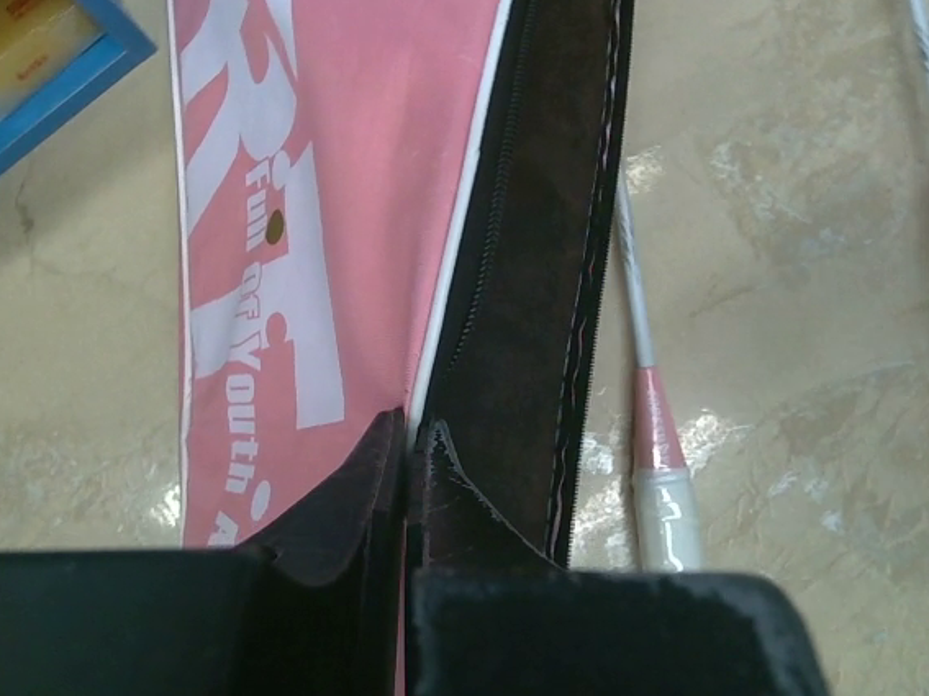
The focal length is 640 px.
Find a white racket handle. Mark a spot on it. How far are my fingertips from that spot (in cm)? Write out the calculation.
Where the fingertips would meet: pixel (412, 428), depth ≈ 14.8 cm
White racket handle: pixel (664, 498), depth ≈ 27.3 cm
Ahead = object depth - fingertip depth = 27.3 - 14.8 = 12.5 cm
Right of the fingertips ≈ 10.1 cm
Down from the fingertips ≈ 5.1 cm
Total distance = √(ahead² + right² + down²) = √(12.5² + 10.1² + 5.1²) = 16.9 cm
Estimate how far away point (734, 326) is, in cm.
29.8
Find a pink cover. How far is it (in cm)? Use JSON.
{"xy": [341, 280], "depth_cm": 15.8}
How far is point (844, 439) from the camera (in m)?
0.292
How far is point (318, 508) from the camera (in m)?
0.089
